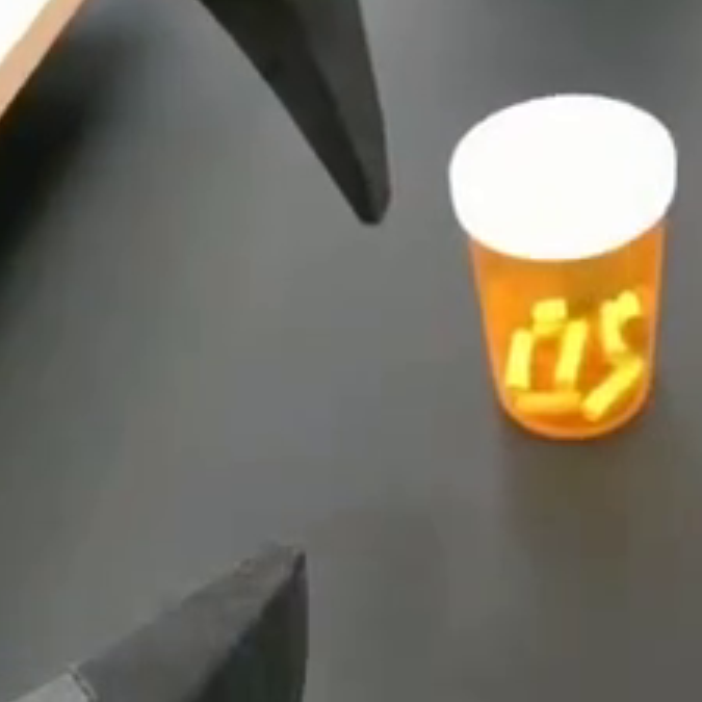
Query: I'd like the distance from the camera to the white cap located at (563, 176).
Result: 0.202 m
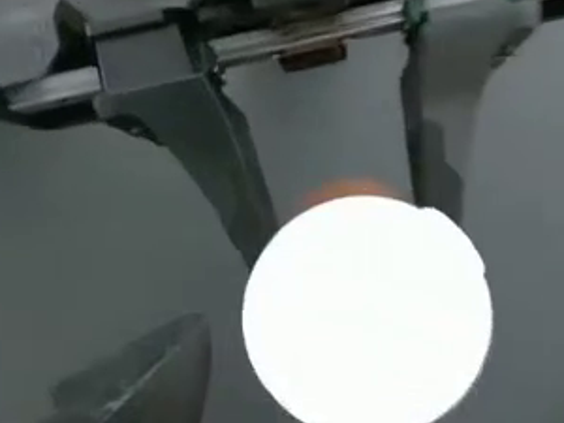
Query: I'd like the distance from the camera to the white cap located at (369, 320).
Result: 0.104 m
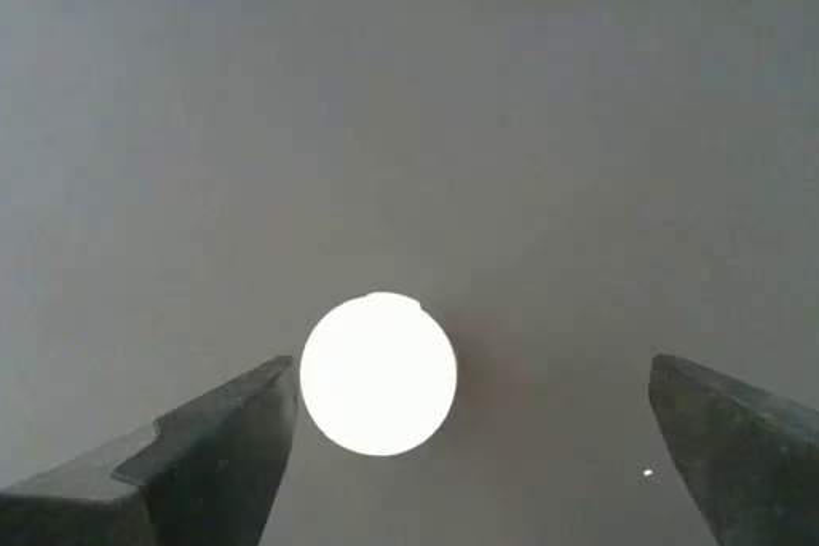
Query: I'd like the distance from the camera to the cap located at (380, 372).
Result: 0.157 m
